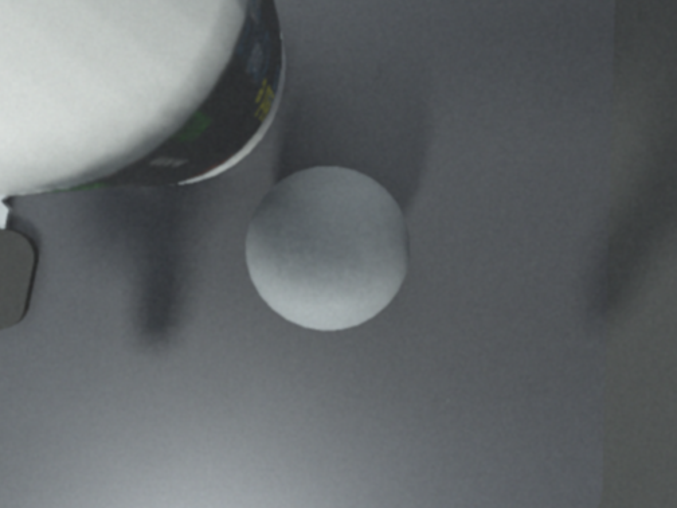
<question>How far off is the surface at <625, 325> from whoever took this picture?
A: 11 cm
B: 16 cm
C: 8 cm</question>
<answer>B</answer>
<question>How far off is the bottle seen at <89, 55> from whoever took this picture?
A: 3 cm
B: 5 cm</question>
<answer>B</answer>
<question>How far off is the ball seen at <328, 247> from whoever took this picture?
A: 6 cm
B: 11 cm</question>
<answer>B</answer>
<question>How far off is the surface at <523, 230> from whoever took this picture?
A: 15 cm
B: 8 cm
C: 4 cm
D: 31 cm</question>
<answer>A</answer>
<question>How far off is the surface at <336, 475> from whoever took this picture?
A: 2 cm
B: 16 cm
C: 8 cm
D: 4 cm</question>
<answer>B</answer>
<question>How far off is the surface at <563, 226> from whoever took this picture?
A: 15 cm
B: 3 cm
C: 33 cm
D: 7 cm</question>
<answer>A</answer>
<question>Please report the distance between the lens and the surface at <148, 303>.
A: 4 cm
B: 2 cm
C: 7 cm
D: 15 cm</question>
<answer>D</answer>
